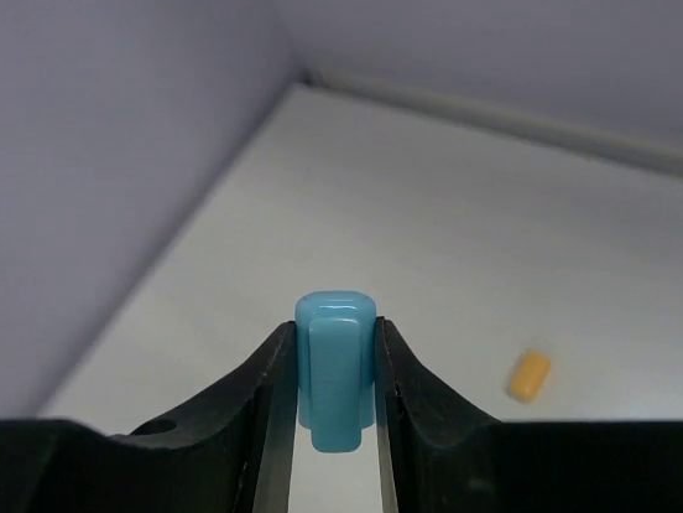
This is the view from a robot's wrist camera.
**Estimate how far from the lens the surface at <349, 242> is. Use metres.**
0.584m.

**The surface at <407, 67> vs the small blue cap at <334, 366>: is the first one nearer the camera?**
No.

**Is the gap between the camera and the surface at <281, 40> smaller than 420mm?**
No.

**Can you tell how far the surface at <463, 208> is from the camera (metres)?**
0.551m.

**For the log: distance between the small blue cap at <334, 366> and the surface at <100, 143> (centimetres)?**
54.9cm.

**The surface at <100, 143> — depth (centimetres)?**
57.8cm.

